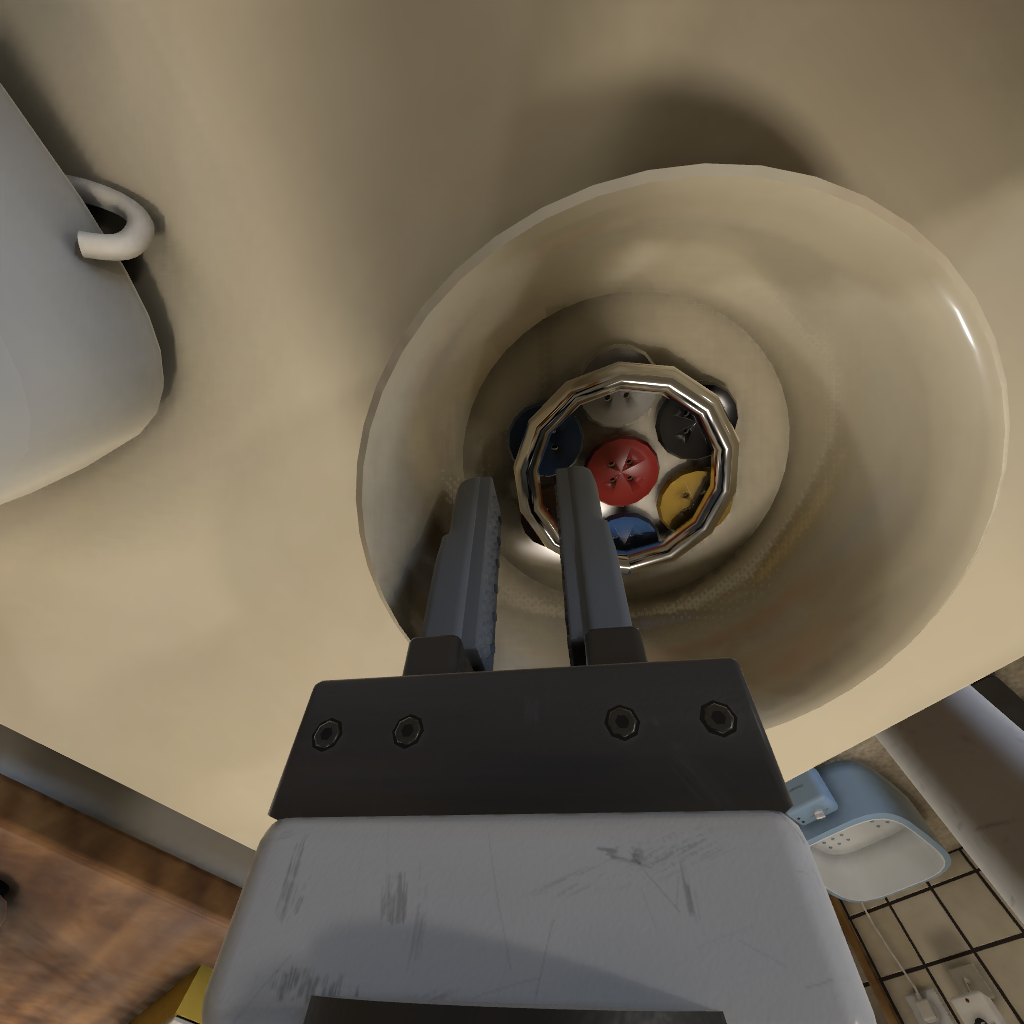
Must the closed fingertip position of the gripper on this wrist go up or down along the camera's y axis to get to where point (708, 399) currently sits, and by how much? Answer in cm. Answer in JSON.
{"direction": "up", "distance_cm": 2.6}

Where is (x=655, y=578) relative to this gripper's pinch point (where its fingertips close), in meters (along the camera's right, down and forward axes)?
(0.049, 0.030, 0.030)

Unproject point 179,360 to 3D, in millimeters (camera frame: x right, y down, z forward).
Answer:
(-111, -51, 144)

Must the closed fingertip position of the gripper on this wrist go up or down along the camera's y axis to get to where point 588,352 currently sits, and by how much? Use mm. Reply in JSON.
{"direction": "up", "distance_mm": 42}

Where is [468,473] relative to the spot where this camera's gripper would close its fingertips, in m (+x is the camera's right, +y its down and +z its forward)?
(-0.020, -0.008, 0.019)

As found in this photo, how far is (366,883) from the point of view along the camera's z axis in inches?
2.03

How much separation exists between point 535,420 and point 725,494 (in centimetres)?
6.2

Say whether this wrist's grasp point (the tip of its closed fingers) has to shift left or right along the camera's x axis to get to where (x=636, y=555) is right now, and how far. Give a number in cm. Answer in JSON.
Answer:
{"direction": "right", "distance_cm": 3.7}

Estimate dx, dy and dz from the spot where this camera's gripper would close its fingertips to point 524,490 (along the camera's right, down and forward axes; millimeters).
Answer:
(-1, -1, 7)

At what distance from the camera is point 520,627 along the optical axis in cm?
14.5

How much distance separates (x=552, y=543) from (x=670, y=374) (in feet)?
0.203

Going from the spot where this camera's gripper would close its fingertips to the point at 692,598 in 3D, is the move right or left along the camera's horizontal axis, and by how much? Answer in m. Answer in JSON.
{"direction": "right", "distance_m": 0.060}

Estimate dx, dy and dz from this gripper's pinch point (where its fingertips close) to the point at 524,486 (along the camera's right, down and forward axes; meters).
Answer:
(-0.001, -0.002, 0.006)

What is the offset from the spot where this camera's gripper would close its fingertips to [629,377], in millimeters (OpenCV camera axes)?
(28, -32, -10)

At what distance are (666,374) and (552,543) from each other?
6.1cm

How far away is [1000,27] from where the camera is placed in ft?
0.325

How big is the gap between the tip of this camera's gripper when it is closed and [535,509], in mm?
11

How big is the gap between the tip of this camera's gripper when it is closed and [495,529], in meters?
0.017

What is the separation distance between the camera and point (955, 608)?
0.161 m

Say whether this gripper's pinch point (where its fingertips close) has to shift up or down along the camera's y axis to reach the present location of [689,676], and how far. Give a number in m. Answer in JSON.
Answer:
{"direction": "down", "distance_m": 0.030}
